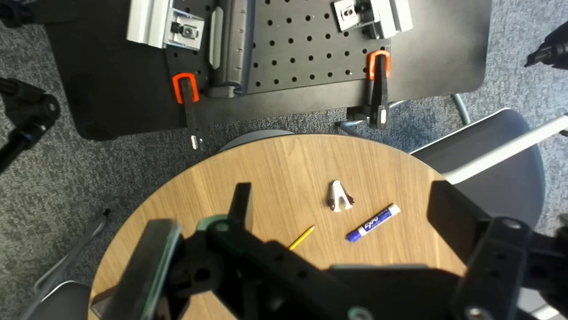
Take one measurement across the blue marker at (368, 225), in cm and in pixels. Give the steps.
True size ≈ 12.8 cm
Edge pixels: (347, 240), (397, 206)
Apparent size = √((397 - 347)² + (240 - 206)²) = 60 px
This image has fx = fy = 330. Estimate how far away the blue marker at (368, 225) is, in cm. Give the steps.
Depth = focal length × true size / apparent size = 330 × 12.8 / 60 = 70.4 cm
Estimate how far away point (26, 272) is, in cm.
141.3
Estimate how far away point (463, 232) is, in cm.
13.1
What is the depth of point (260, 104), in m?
0.469
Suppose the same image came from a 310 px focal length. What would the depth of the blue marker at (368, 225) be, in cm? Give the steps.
Depth = focal length × true size / apparent size = 310 × 12.8 / 60 = 66.1 cm
